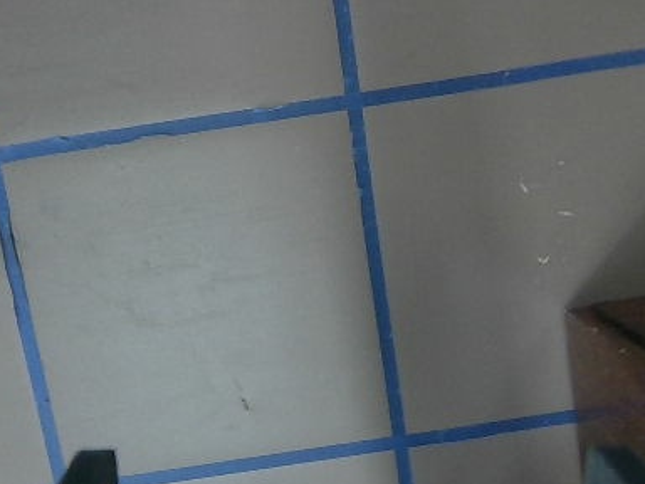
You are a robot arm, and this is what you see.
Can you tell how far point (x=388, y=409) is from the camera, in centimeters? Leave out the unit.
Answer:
53.6
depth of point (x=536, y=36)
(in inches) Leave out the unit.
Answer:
20.0
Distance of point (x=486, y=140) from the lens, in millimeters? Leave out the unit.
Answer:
515
